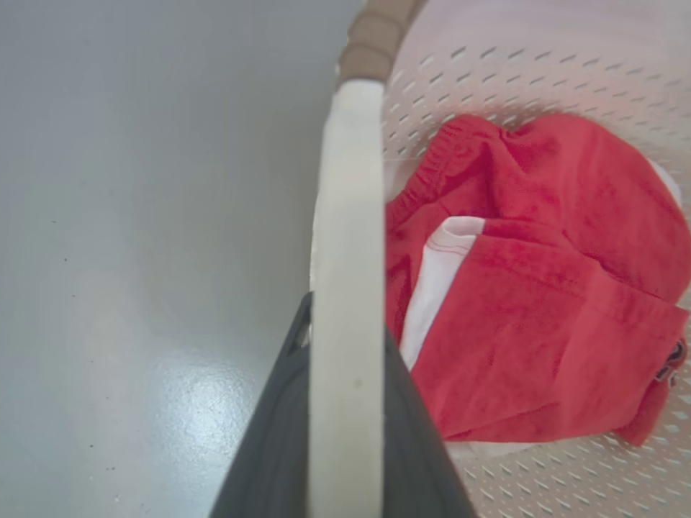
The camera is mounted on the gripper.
### Please tell me the depth of the spot at pixel column 406, row 201 as seen from the camera. Use millimeters. Roughly is fine. Reply in plain English.
Approximately 162 millimeters.

### how far away is the spot at pixel column 471, row 187 from the camera in this shot
Use millimeters. Roughly is fine. Reply in plain English.
155 millimeters from the camera.

### Quick one: depth of the spot at pixel column 450, row 352 (millimeters)? Roughly is fine. Reply in plain English.
Depth: 151 millimeters.

### Distance of the spot at pixel column 441, row 212 from the lens (millimeters)? Roughly is fine. Reply in plain English.
Approximately 154 millimeters.

